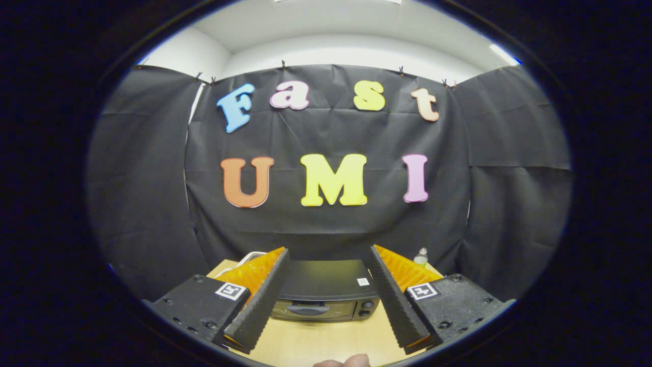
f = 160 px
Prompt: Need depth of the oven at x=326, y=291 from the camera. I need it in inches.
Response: around 13.6 inches

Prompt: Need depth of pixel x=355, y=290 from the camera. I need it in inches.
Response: around 13.7 inches

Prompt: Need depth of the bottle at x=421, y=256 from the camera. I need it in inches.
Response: around 20.1 inches

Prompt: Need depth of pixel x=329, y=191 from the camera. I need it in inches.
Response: around 32.5 inches

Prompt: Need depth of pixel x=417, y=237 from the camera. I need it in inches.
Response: around 32.6 inches

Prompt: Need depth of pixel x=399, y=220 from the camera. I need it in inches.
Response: around 32.6 inches

